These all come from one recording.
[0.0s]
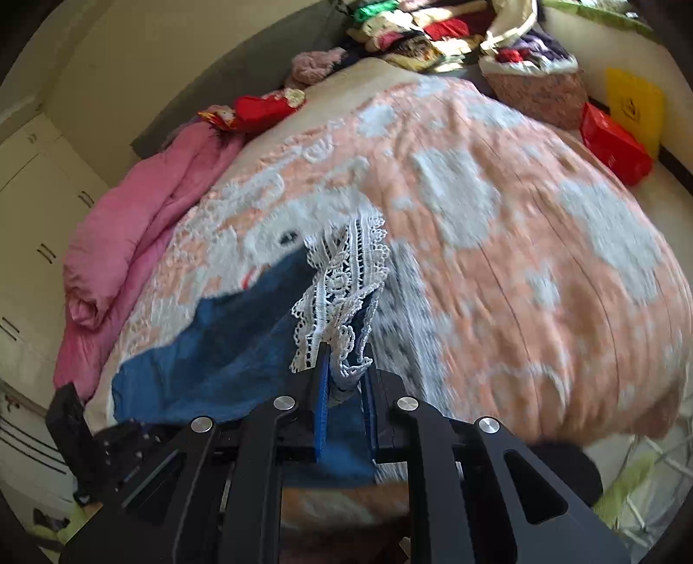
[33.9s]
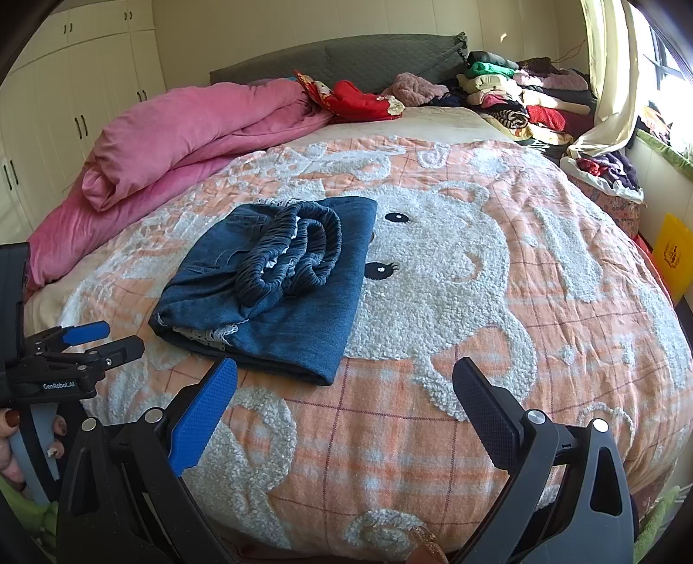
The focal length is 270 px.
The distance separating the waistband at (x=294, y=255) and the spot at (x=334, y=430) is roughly 14 cm.
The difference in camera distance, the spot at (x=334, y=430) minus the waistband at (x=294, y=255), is -6 cm.
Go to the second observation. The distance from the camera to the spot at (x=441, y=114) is 105 cm.
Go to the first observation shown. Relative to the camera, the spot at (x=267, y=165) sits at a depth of 61 cm.
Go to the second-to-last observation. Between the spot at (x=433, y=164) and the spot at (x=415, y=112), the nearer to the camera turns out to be the spot at (x=433, y=164).
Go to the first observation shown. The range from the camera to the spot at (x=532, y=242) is 19 cm.
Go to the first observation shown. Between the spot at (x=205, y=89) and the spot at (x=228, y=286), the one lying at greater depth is the spot at (x=205, y=89).
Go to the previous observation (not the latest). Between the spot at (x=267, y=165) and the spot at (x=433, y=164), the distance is 46 cm.
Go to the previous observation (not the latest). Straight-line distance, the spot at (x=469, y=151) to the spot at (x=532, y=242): 16 cm.
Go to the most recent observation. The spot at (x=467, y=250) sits 26 cm from the camera.
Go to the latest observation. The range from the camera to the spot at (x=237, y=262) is 22 cm.
